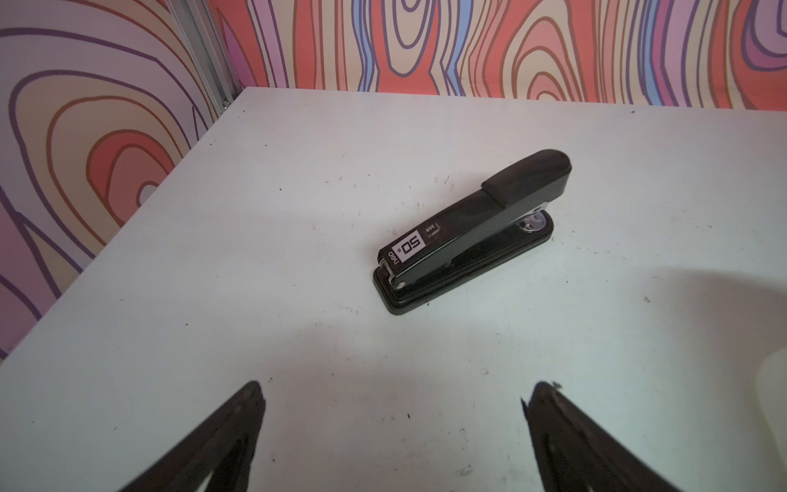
[request] Distance from the jaw tips to the black stapler seen at column 469, row 230 along the approach axis?
[reply] Roughly 3.7 inches ahead of the tips.
[request] You're trying to reach the black stapler seen at column 469, row 230. Move left or right?
[reply] My answer: right.
[request] To point directly at the black stapler seen at column 469, row 230, which way does the arm need to shift in the wrist camera view, upward or downward?
[reply] I'd say up.
